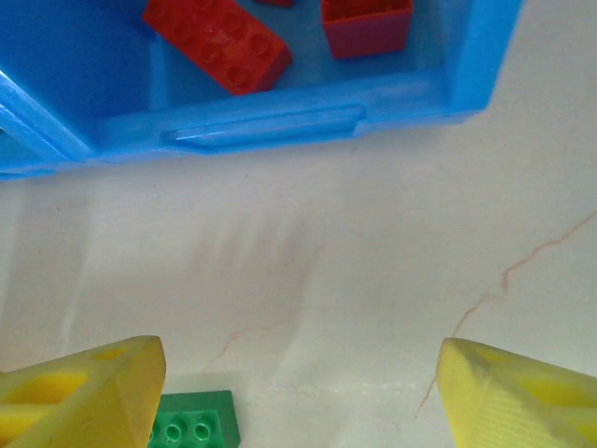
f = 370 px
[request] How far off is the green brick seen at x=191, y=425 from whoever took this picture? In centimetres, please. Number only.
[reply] 18.7
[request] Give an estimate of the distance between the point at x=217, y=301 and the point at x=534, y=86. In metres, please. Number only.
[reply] 0.184
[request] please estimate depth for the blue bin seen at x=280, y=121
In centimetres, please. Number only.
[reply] 13.0
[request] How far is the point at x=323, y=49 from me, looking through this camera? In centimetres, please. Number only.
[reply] 17.2
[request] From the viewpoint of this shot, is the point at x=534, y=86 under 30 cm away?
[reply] yes
